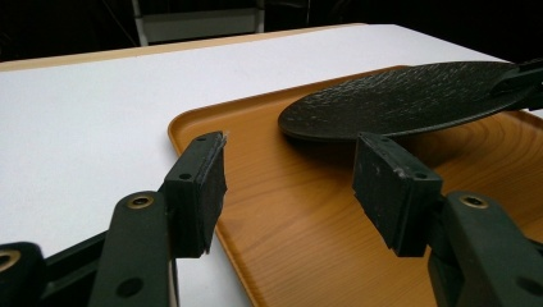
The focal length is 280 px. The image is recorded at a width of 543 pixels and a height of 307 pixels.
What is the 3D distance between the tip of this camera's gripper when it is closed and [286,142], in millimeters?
163

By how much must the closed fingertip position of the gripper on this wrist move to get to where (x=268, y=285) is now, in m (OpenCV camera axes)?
(-0.012, 0.071, 0.051)

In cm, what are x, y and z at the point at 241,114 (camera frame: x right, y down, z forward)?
(-3.4, -4.4, 31.1)

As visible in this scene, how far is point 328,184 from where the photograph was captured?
234 mm

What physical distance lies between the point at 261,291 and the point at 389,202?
11.0cm

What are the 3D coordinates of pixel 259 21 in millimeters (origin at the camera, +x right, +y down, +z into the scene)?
(-83, -890, 1855)

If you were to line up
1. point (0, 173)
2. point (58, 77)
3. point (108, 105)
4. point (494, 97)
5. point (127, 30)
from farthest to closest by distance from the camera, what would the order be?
point (127, 30)
point (58, 77)
point (108, 105)
point (0, 173)
point (494, 97)

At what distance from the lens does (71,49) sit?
1.487 m

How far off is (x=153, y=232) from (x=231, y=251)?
0.421 ft

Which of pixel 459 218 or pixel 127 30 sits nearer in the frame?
pixel 459 218

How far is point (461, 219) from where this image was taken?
0.209ft

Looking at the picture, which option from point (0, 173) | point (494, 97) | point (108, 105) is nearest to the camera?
point (494, 97)

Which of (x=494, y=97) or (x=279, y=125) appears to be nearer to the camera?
(x=494, y=97)

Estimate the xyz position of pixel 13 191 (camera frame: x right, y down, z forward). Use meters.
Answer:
(-0.198, 0.029, 0.212)

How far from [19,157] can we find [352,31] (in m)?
0.606

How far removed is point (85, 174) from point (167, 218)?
210 millimetres

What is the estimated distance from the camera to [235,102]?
0.312 meters

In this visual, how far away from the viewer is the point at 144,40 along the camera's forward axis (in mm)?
1588

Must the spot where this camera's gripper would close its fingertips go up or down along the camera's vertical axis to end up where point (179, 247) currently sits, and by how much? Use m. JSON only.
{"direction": "down", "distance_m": 0.020}

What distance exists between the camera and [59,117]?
29.3 cm

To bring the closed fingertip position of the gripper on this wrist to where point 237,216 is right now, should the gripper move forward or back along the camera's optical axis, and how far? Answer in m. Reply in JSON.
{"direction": "forward", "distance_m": 0.089}

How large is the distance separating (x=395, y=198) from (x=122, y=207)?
75 millimetres

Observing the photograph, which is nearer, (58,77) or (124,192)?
(124,192)

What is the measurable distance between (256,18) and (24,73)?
1730 mm

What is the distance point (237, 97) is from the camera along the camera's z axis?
1.133 feet

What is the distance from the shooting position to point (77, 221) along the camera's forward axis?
0.195m

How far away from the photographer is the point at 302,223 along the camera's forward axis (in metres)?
0.202
